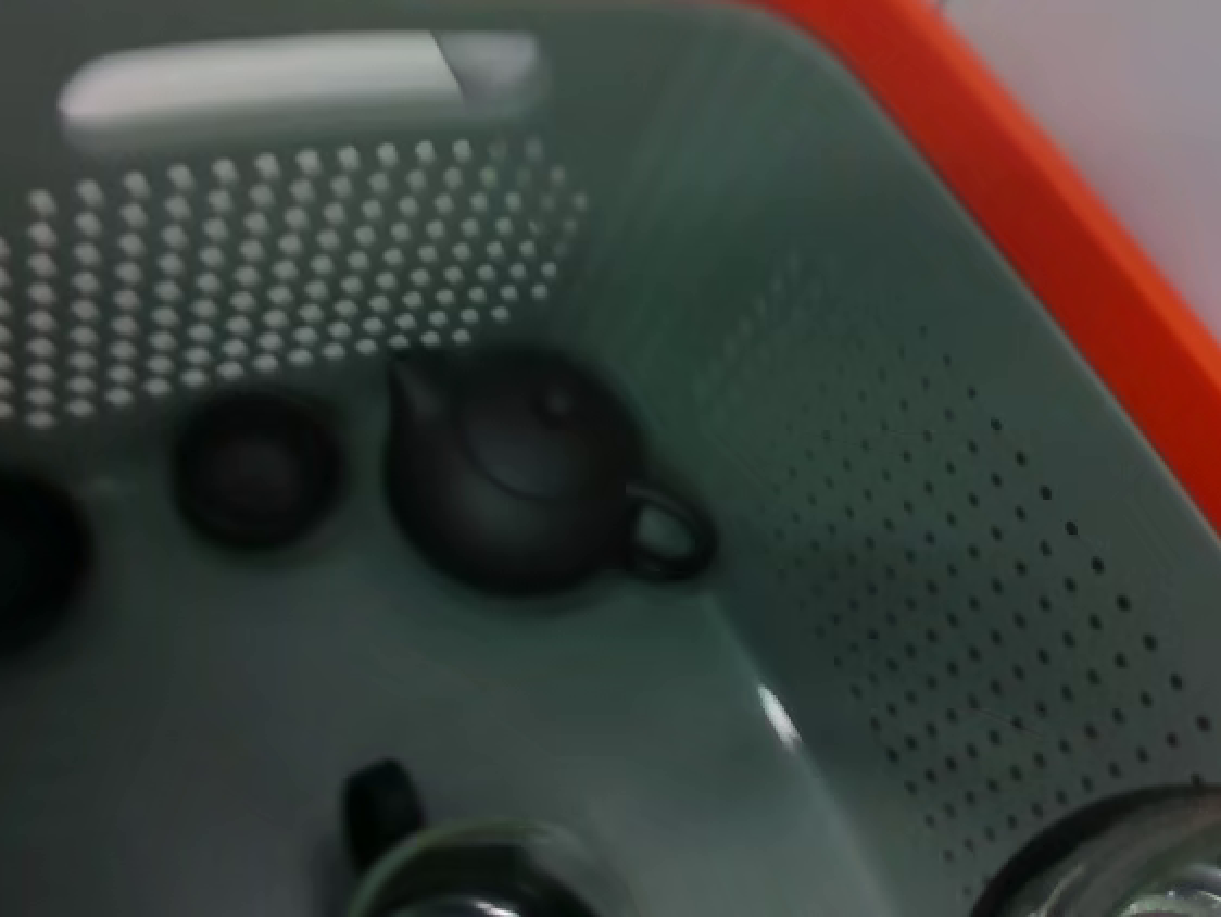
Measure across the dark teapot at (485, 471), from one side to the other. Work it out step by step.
Actual span ≈ 7.7 cm
Edge pixels: (386, 478), (644, 462)
Apparent span = √((644 - 386)² + (478 - 462)²) = 258 px
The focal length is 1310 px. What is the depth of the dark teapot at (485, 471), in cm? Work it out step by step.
Depth = focal length · actual span / apparent span = 1310 · 7.7 / 258 = 39.1 cm
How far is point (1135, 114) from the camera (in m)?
0.315
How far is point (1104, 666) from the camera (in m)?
0.312
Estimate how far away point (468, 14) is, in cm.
31.0
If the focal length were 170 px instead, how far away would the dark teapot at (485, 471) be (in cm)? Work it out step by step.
Depth = focal length · actual span / apparent span = 170 · 7.7 / 258 = 5.1 cm
